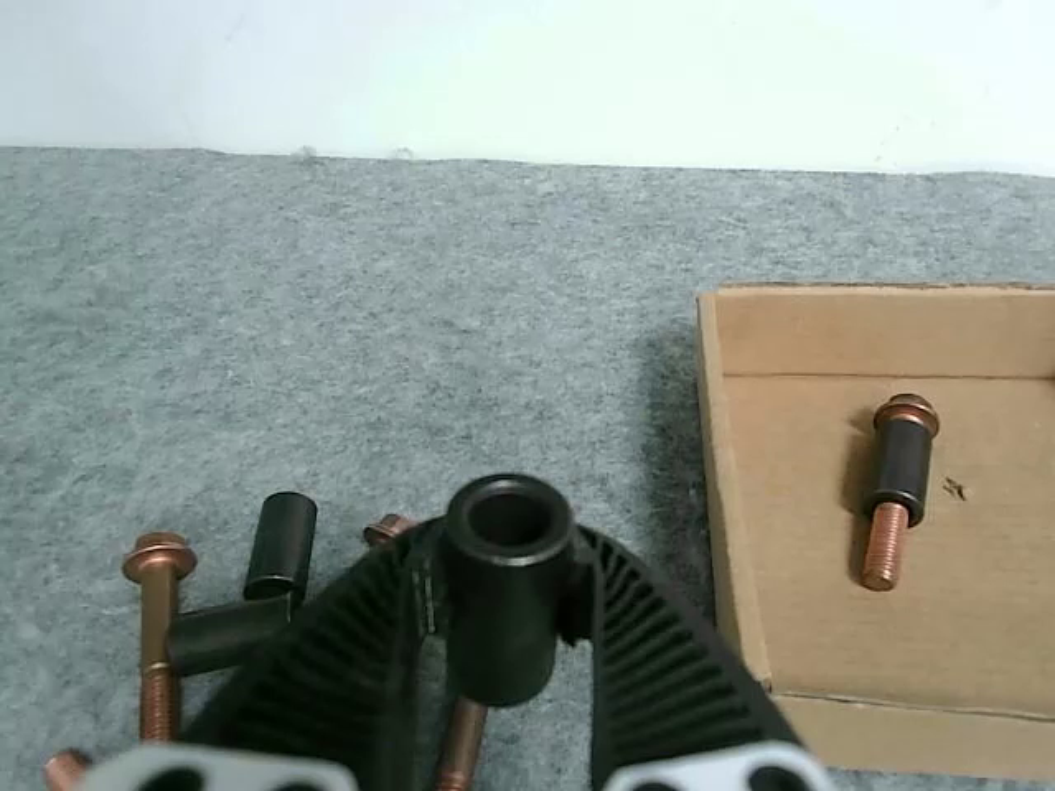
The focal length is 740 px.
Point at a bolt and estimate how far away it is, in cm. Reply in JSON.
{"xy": [162, 559], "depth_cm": 23.3}
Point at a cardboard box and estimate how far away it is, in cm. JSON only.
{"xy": [925, 676], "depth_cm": 20.1}
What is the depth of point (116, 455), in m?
0.28
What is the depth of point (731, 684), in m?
0.09
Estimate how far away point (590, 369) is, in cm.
30.4
